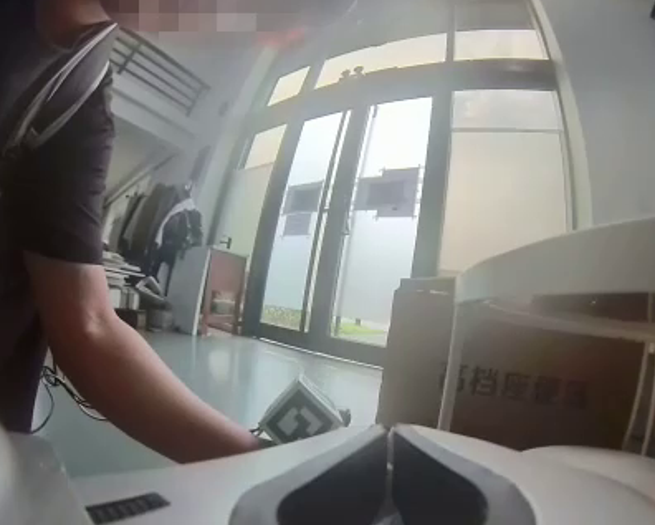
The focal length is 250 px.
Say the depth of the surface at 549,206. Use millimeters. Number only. 1278
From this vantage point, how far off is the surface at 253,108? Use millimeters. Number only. 3442
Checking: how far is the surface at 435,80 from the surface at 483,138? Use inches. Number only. 33.0
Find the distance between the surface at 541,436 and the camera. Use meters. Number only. 0.373
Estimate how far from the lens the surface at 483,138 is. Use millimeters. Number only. 1660
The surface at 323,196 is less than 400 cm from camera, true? Yes.
